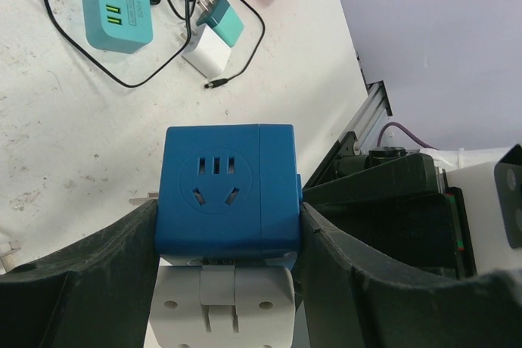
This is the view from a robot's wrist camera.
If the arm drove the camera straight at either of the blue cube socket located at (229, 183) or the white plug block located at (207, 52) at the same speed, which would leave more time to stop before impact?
the white plug block
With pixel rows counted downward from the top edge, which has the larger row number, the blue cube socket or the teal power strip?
the blue cube socket
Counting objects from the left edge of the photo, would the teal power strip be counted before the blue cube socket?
yes
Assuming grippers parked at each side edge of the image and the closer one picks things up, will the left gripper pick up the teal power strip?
yes
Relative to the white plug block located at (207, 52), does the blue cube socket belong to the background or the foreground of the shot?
the foreground
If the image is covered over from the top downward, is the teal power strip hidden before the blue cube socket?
yes
